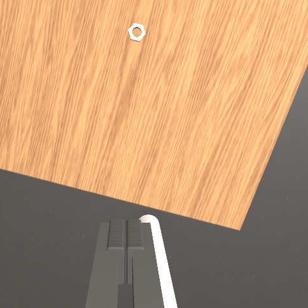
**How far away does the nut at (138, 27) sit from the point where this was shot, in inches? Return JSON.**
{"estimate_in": 14}

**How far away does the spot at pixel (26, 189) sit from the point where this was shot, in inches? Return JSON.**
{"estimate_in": 42}

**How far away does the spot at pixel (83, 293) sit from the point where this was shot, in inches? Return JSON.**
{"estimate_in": 48}

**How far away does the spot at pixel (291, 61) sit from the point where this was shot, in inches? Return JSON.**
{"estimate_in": 16}

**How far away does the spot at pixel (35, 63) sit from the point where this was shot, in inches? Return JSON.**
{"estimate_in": 15}

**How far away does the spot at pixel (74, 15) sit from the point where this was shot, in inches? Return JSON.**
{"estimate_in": 14}

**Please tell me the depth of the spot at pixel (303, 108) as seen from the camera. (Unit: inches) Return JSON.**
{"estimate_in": 43}

